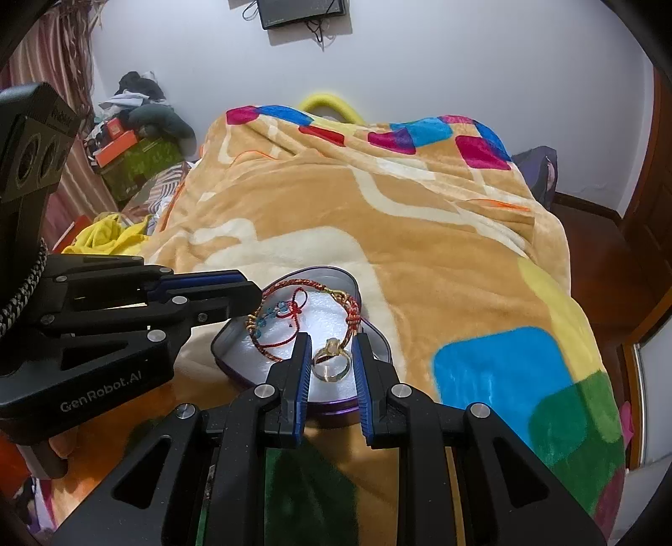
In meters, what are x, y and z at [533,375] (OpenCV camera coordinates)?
(0.135, 0.064, 0.121)

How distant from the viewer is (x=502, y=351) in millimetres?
138

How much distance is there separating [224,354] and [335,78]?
4.424 feet

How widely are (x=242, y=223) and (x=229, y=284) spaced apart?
15.4 cm

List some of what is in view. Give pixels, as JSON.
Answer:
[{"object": "striped curtain", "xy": [63, 63]}]

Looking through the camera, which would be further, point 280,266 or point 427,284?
point 280,266

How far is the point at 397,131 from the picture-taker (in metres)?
0.56

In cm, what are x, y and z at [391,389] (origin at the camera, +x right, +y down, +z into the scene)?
(2.1, 3.7, 7.9)

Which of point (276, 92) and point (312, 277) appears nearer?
point (312, 277)

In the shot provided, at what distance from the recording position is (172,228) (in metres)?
0.31

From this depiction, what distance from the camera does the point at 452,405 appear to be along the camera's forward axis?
4.88 inches

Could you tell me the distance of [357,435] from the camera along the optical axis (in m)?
0.12

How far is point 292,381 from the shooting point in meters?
0.09

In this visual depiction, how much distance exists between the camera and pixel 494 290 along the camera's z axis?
0.554ft

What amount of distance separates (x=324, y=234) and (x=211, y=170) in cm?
40.7

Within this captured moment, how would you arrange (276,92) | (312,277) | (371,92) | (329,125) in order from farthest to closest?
(276,92) → (371,92) → (329,125) → (312,277)

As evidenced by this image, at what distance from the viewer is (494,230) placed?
25.0 cm

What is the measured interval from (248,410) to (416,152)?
0.60 m
